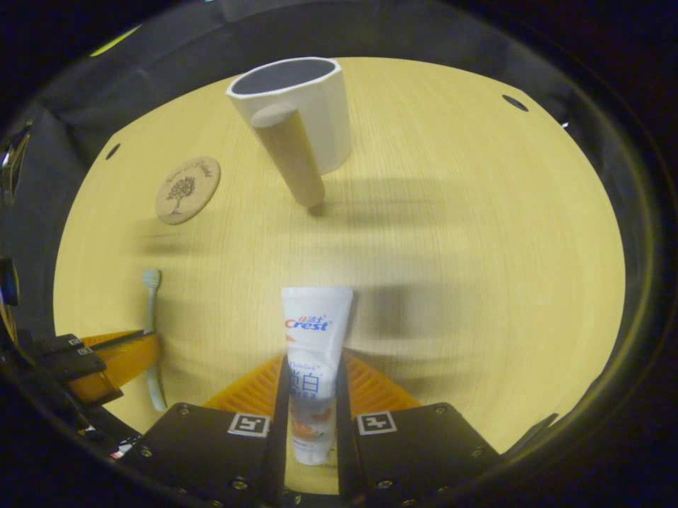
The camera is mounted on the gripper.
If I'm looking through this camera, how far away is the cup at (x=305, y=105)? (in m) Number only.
0.11
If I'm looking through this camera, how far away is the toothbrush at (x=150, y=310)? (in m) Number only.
0.17
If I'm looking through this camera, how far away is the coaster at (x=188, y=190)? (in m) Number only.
0.19
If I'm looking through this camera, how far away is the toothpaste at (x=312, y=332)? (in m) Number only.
0.12
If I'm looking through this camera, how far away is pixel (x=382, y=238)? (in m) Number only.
0.17
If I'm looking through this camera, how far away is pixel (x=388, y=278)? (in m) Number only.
0.16
